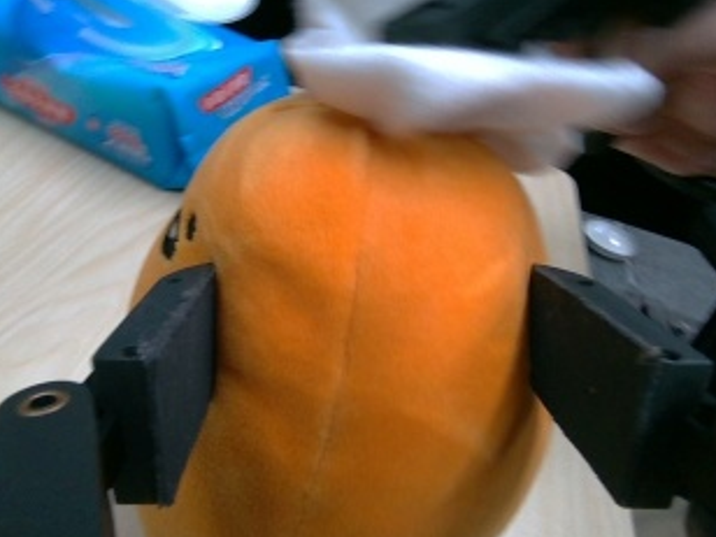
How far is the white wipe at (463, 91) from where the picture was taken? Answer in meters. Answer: 0.096 m
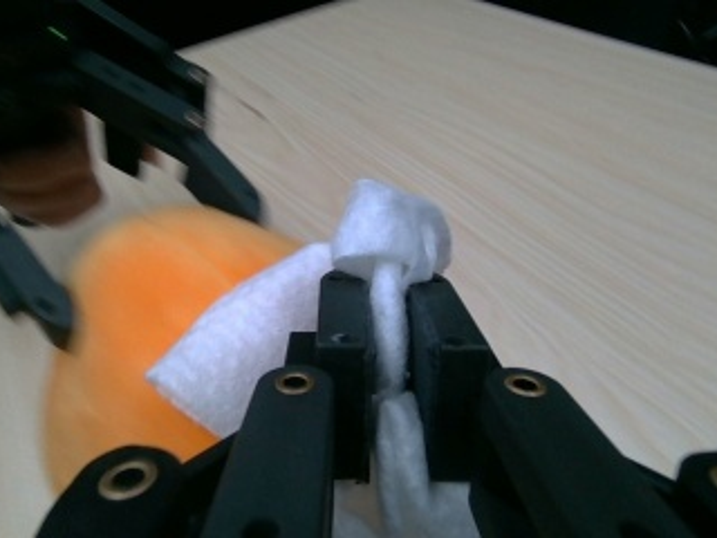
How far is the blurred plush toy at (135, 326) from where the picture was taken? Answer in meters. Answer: 0.105 m
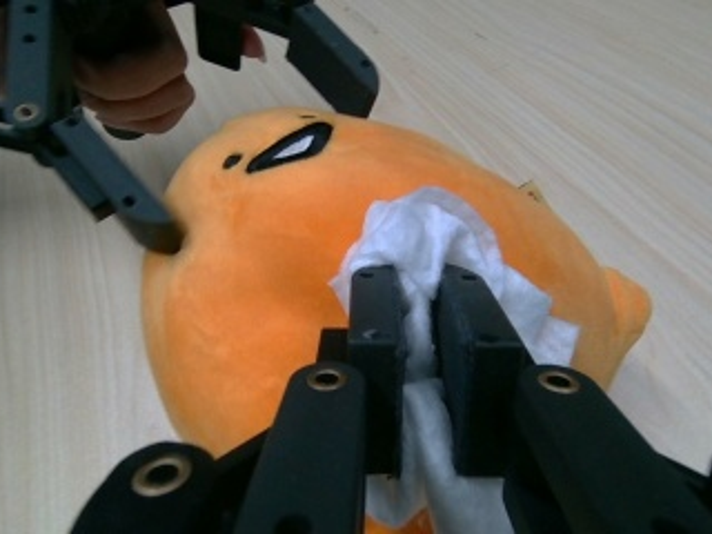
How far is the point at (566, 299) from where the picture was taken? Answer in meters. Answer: 0.102 m
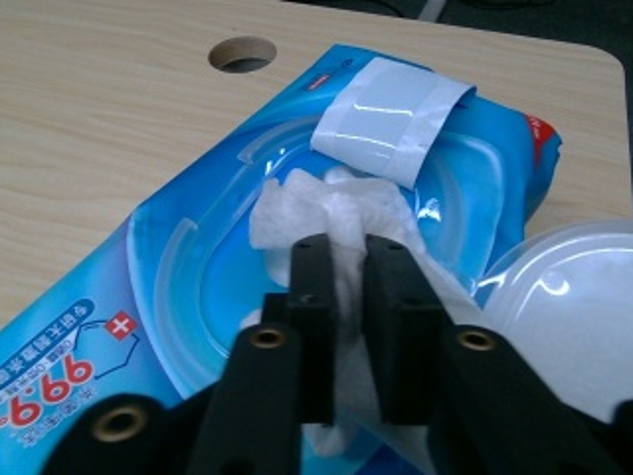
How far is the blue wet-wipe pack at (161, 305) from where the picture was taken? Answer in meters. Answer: 0.120 m
